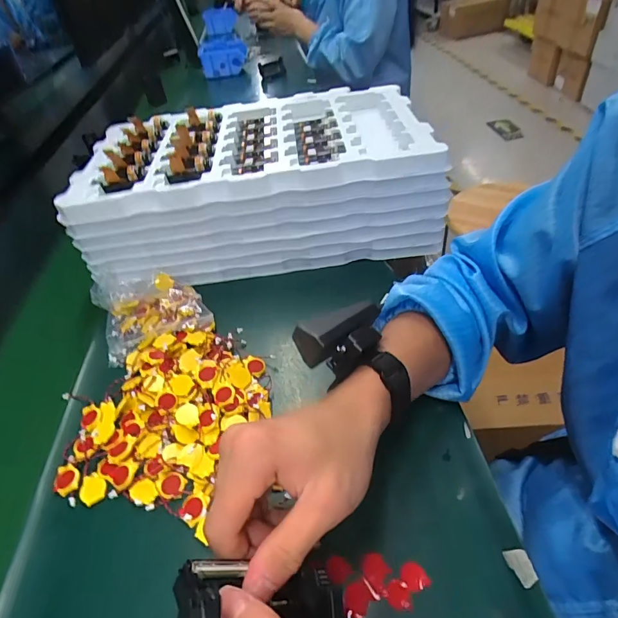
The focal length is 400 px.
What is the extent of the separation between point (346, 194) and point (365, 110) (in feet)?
0.704

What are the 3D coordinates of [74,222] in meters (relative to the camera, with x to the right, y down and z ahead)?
(-0.260, -0.096, 0.446)

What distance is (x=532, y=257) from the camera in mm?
320

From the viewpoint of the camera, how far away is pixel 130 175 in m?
0.458

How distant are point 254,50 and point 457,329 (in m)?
1.250

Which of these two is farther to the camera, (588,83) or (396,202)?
(588,83)

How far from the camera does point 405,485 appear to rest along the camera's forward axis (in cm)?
30.3

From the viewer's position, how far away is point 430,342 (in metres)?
0.320

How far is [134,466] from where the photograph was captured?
329mm

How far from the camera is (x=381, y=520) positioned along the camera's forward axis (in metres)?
0.288

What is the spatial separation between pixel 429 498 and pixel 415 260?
0.291m

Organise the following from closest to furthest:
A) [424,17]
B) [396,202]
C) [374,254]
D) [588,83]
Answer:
1. [396,202]
2. [374,254]
3. [588,83]
4. [424,17]

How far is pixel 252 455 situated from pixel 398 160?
1.083ft

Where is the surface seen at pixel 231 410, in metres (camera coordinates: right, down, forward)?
(-0.069, 0.091, 0.359)

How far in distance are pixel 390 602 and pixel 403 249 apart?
1.170 feet

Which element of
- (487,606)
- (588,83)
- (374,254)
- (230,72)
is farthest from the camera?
(588,83)

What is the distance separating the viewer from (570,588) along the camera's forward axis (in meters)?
0.353

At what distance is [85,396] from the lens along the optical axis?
1.280 feet

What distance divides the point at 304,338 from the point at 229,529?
13.5 centimetres

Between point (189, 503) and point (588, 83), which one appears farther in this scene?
point (588, 83)

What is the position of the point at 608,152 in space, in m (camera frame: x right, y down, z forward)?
(0.191, -0.100, 0.258)

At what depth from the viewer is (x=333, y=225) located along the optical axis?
462mm

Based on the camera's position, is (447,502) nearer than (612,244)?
No
